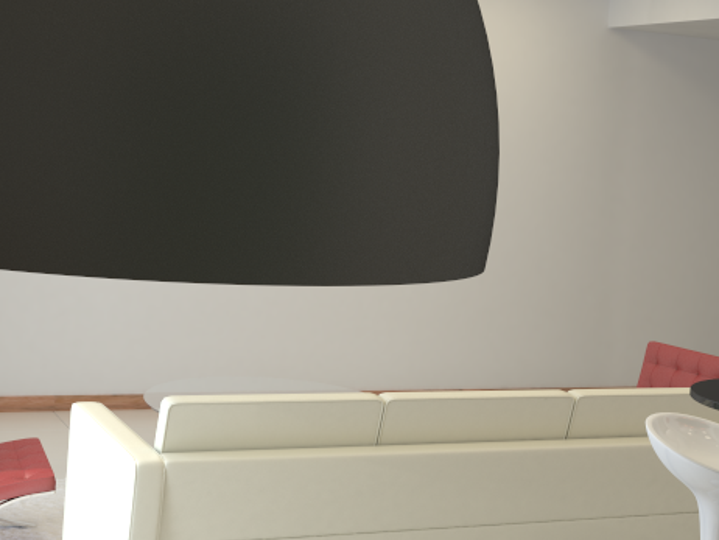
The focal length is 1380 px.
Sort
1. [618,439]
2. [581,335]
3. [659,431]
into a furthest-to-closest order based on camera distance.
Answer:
[581,335]
[618,439]
[659,431]

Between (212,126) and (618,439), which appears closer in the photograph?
(212,126)

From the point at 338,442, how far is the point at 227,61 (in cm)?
396

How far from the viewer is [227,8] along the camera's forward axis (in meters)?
0.97

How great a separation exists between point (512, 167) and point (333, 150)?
8928mm

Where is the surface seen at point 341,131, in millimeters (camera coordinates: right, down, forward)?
(-13, -101, 1002)

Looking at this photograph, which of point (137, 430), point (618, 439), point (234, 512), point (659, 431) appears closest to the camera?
point (659, 431)

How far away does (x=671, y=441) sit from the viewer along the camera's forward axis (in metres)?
4.35

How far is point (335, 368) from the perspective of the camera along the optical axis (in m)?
9.45

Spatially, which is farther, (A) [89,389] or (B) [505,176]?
(B) [505,176]

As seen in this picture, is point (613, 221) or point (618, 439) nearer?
point (618, 439)

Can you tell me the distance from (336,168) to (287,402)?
3.76 m

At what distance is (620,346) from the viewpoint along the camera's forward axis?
34.0 ft

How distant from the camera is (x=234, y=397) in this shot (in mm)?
4677

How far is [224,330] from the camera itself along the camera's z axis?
29.9 ft

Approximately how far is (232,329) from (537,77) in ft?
9.34

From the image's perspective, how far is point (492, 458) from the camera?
5011mm

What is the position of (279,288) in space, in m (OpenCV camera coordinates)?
(-0.53, 0.12, 9.22)

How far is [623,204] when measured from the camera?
10.2m

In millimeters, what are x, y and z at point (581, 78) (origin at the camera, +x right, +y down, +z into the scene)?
(1624, -1400, 9975)

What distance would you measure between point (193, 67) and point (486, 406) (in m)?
4.17

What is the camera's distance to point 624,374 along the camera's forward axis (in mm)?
10416

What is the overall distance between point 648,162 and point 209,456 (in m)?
6.44
